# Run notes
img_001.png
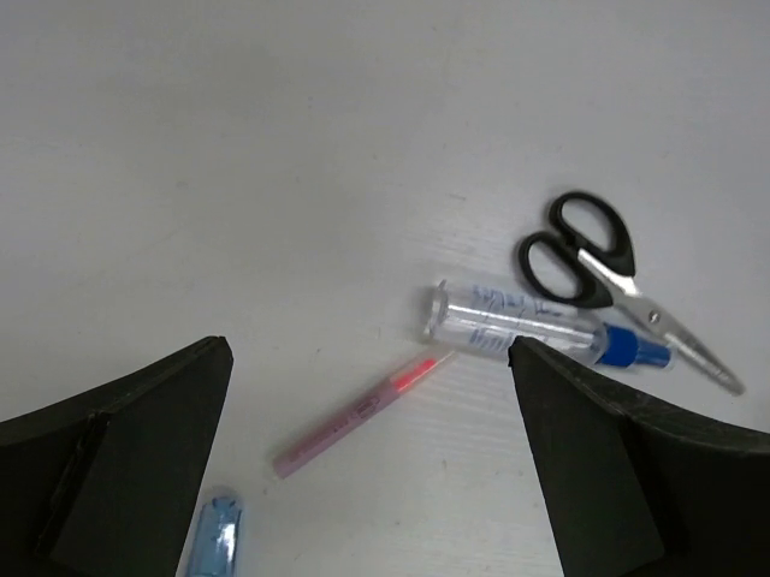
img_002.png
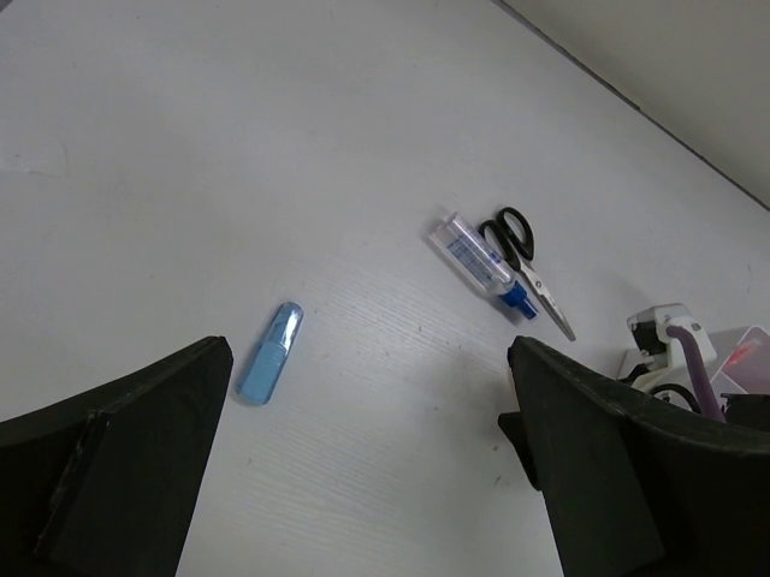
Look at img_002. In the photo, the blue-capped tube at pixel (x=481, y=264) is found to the right of the gripper.
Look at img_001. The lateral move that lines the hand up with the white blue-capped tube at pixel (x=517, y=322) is 0.072 m to the right.
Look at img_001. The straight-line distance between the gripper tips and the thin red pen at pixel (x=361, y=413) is 0.114 m.
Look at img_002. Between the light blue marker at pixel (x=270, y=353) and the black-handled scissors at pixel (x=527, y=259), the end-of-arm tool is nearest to the light blue marker.
